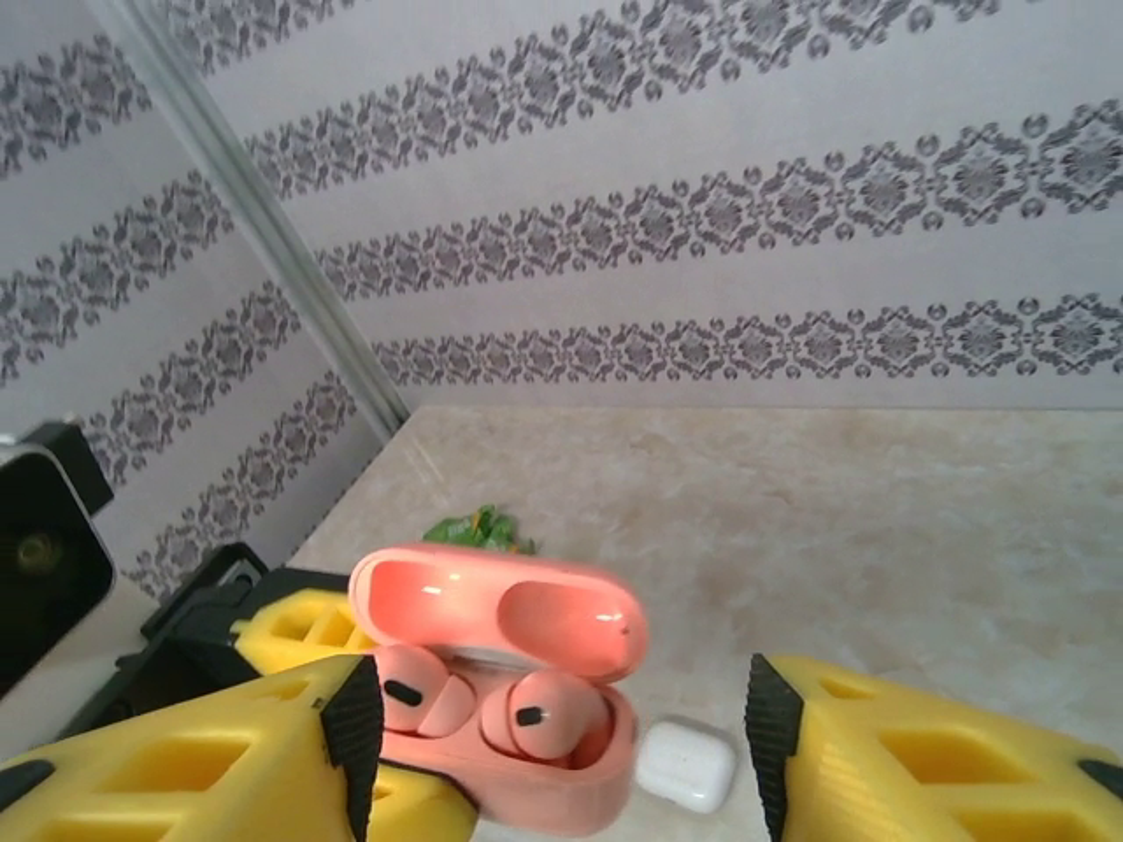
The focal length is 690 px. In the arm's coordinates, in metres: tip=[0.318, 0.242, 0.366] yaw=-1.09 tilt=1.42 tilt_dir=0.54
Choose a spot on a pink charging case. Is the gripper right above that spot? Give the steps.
Pink charging case: at (500, 614)
Where the gripper would land: below the picture
Gap right in the picture ~ -0.020 m
Gap up in the picture ~ 0.032 m
Picture right, in the arm's axes = (cos(yaw), sin(yaw)) = (cos(-1.09), sin(-1.09)) = (0.462, -0.887)
Picture up, in the arm's axes = (-sin(yaw), cos(yaw)) = (0.887, 0.462)
Move = gap right * picture right + gap up * picture up = -0.020 * (0.462, -0.887) + 0.032 * (0.887, 0.462) = (0.019, 0.033) m
New position = tip + move = (0.318, 0.242) + (0.019, 0.033) = (0.337, 0.275) m
Length of the move = sqrt(0.019**2 + 0.033**2) = 0.038 m
Lined up (within 0.02 m)? 0.038 >= 0.02, so no
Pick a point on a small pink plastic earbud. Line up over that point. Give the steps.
Small pink plastic earbud: at (427, 700)
Where the gripper would land: below the picture
Gap right in the picture ~ -0.035 m
Gap up in the picture ~ 0.018 m
Picture right, in the arm's axes = (cos(yaw), sin(yaw)) = (cos(-1.09), sin(-1.09)) = (0.462, -0.887)
Picture up, in the arm's axes = (-sin(yaw), cos(yaw)) = (0.887, 0.462)
Move = gap right * picture right + gap up * picture up = -0.035 * (0.462, -0.887) + 0.018 * (0.887, 0.462) = (0.000, 0.039) m
New position = tip + move = (0.318, 0.242) + (0.000, 0.039) = (0.318, 0.281) m
Length of the move = sqrt(0.000**2 + 0.039**2) = 0.039 m
Already lined up (within 0.02 m)? 0.039 >= 0.02, so no
